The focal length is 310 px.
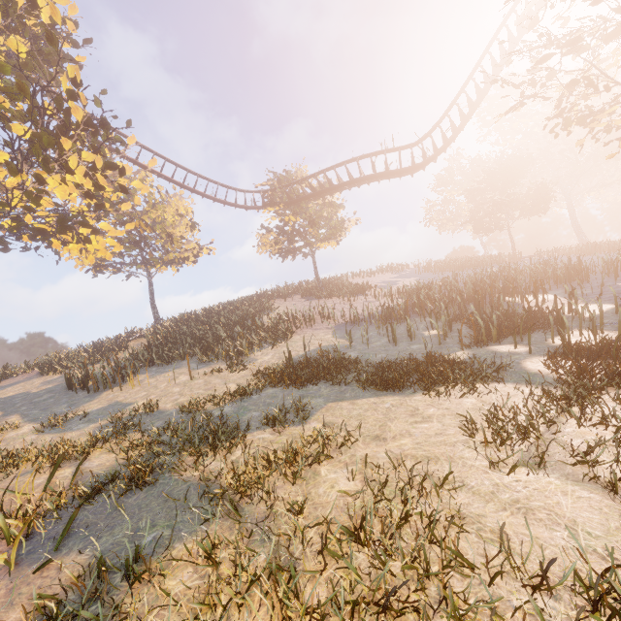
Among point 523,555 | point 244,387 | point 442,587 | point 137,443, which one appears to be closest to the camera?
point 442,587

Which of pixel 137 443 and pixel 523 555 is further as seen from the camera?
pixel 137 443

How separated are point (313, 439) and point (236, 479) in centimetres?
151

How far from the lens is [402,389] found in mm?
7781

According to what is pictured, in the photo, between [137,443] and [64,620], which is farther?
[137,443]

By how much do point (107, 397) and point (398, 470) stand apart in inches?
484

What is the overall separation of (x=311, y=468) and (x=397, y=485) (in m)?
1.48

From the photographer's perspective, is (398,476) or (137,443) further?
(137,443)

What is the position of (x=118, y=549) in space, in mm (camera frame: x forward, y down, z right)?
(4113, 3169, -2539)

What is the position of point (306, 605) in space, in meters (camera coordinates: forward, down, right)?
(2.68, 2.55, -0.04)

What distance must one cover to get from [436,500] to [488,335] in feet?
26.0

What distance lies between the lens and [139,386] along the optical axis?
13.1 metres

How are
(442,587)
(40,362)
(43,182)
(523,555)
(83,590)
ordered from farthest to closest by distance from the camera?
1. (40,362)
2. (43,182)
3. (83,590)
4. (523,555)
5. (442,587)

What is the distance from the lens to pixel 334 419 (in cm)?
690

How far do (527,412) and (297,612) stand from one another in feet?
15.6

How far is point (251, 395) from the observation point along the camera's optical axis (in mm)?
9523

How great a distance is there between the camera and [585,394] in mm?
5426

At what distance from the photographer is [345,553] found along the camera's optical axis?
11.1 ft

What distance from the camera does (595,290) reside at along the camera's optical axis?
45.2 ft

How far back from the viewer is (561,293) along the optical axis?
14.5 m

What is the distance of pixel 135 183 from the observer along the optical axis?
55.6 feet

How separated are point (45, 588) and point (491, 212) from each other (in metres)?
42.7

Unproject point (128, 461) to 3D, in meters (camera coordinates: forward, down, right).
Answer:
(6.04, 2.94, -3.54)
